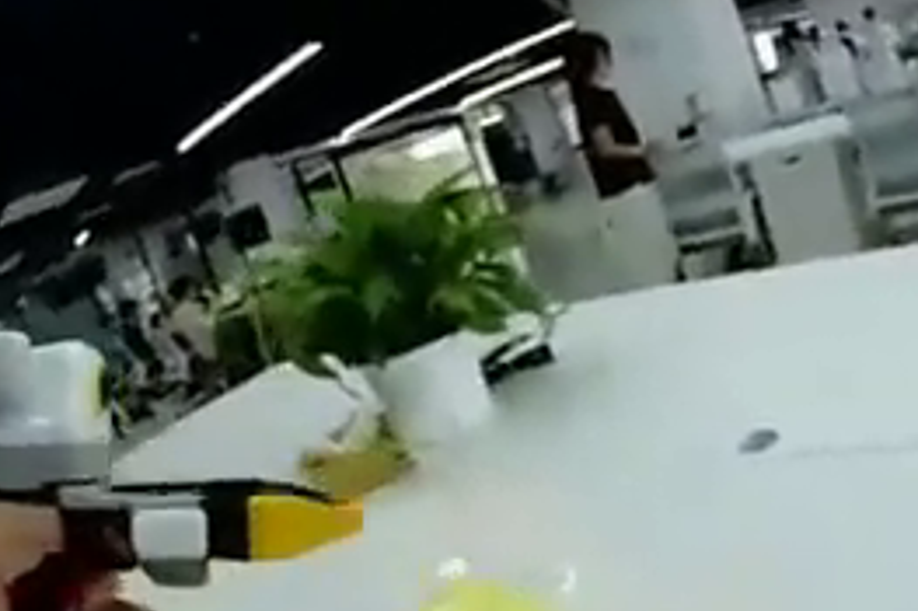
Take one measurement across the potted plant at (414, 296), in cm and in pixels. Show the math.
Real size ≈ 26.4 cm
Endpoints: (364, 368), (486, 197)
Size in the image = √((486 - 364)² + (368 - 197)²) = 210 px
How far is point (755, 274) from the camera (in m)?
1.20
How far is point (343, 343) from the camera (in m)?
0.89
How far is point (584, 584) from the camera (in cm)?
53.3
